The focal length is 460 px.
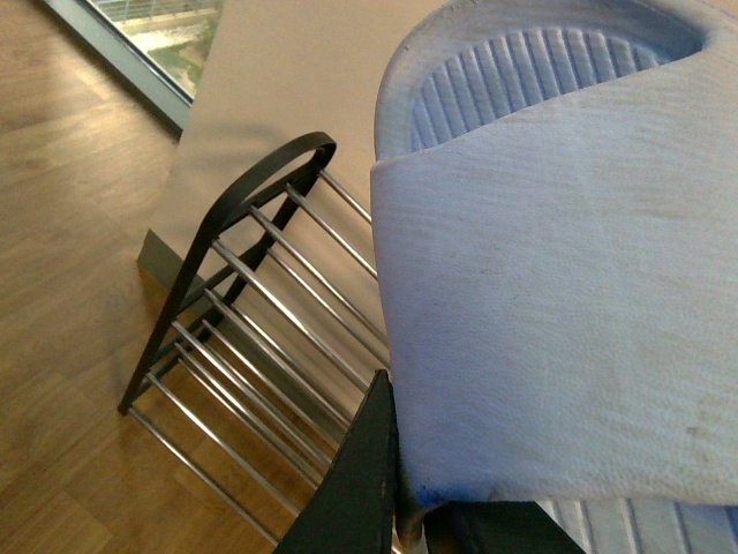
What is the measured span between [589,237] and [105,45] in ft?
4.426

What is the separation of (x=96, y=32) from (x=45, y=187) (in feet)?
1.599

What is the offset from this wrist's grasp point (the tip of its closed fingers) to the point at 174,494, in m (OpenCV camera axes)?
(-0.286, 0.280, 0.550)

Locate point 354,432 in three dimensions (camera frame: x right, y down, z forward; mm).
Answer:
(-2, 24, 74)

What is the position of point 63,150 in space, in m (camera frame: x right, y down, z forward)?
(-0.621, -0.268, 0.924)

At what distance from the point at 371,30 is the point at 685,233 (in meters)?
0.403

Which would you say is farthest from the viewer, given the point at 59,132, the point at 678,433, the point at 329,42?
the point at 59,132

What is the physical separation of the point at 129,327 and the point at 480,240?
0.831 metres

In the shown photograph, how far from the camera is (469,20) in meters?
0.126

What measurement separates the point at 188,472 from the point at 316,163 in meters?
0.501

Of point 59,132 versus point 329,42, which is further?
point 59,132

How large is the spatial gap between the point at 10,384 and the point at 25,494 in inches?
6.05

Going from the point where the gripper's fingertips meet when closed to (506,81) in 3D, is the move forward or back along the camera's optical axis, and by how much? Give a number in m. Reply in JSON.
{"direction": "forward", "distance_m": 0.025}

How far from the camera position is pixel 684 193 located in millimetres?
76

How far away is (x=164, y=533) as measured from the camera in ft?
2.023

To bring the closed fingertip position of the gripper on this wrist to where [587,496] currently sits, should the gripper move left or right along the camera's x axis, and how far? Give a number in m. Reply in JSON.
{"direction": "right", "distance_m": 0.021}

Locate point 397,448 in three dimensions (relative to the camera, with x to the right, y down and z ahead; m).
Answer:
(0.004, 0.026, 0.071)

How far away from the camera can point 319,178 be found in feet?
1.635

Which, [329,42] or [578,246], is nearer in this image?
[578,246]

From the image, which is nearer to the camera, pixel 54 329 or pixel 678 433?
pixel 678 433

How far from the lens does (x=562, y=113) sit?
9.1 centimetres

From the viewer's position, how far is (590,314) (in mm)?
68

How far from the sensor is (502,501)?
0.198ft

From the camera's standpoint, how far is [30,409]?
633 millimetres

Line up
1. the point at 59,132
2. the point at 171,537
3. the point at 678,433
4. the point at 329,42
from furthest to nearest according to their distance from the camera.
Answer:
the point at 59,132 → the point at 171,537 → the point at 329,42 → the point at 678,433

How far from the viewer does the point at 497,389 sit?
6.8cm

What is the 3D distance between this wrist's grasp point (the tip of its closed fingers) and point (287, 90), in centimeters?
45.2
